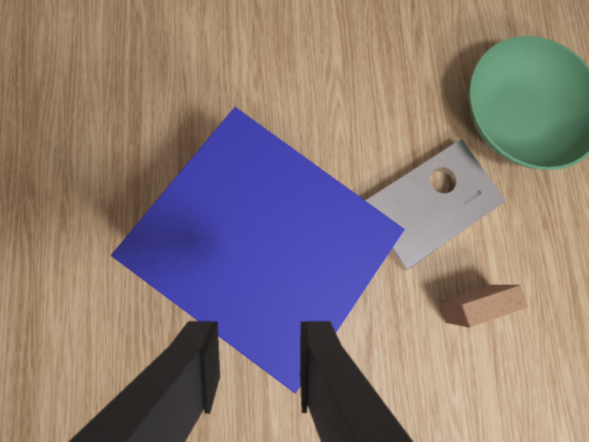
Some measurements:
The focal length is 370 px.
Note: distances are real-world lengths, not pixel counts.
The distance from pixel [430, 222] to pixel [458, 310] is 9 cm.
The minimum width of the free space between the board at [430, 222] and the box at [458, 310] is 4 cm.
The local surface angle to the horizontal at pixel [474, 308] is 0 degrees.
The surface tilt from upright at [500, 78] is 64 degrees.
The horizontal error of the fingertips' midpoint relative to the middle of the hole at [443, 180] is 22 cm.
